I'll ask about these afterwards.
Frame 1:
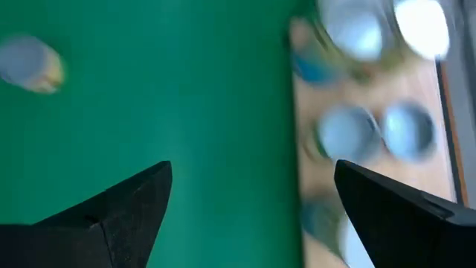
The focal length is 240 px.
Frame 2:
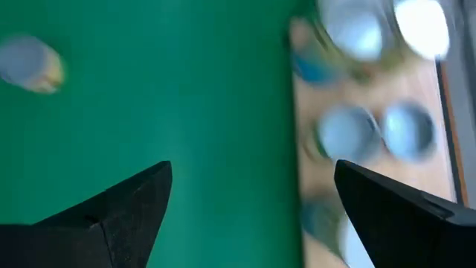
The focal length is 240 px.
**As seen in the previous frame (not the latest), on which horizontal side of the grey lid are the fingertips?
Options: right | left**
right

